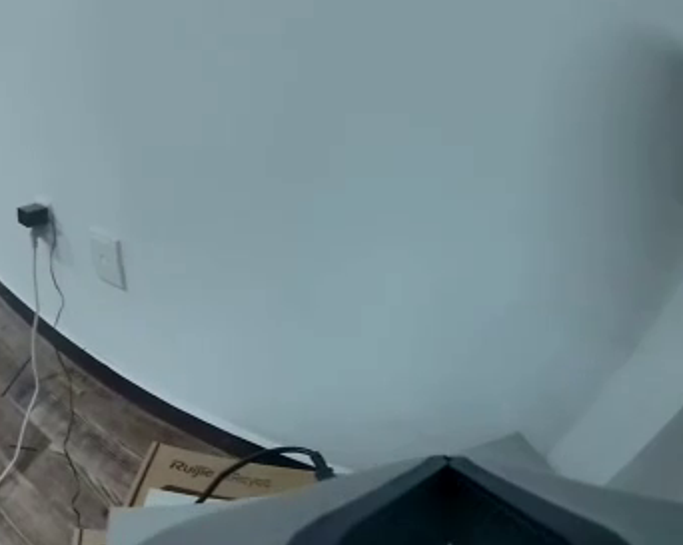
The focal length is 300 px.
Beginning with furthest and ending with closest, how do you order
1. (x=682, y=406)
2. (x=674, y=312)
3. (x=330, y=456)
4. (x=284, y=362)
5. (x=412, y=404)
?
(x=330, y=456)
(x=284, y=362)
(x=412, y=404)
(x=674, y=312)
(x=682, y=406)

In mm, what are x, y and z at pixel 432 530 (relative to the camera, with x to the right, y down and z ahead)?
(25, 89, 79)

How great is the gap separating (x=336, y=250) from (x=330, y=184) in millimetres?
75

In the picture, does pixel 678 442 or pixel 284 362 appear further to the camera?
pixel 284 362

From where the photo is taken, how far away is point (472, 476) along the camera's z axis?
7.6 cm

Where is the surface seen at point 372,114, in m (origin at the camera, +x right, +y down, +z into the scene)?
(0.024, -0.161, 0.297)

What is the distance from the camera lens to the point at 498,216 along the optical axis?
283 millimetres

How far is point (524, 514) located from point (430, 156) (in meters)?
0.30

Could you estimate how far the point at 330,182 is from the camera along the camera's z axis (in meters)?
0.34

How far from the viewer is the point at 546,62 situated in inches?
8.43

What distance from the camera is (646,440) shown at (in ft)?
0.65

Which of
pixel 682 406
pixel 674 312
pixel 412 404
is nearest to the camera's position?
pixel 682 406

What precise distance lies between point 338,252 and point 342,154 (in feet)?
0.36

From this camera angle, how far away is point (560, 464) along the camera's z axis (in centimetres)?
33.2

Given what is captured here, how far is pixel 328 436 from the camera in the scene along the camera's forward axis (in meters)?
0.49

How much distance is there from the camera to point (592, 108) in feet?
0.69

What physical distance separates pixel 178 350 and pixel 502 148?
1.921 feet

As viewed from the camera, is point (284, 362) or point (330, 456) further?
point (330, 456)

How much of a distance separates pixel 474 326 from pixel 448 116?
240 millimetres

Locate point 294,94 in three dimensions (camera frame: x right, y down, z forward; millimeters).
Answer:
(-59, -190, 318)

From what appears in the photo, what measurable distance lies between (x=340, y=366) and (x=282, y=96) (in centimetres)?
34.5

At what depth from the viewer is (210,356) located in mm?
513
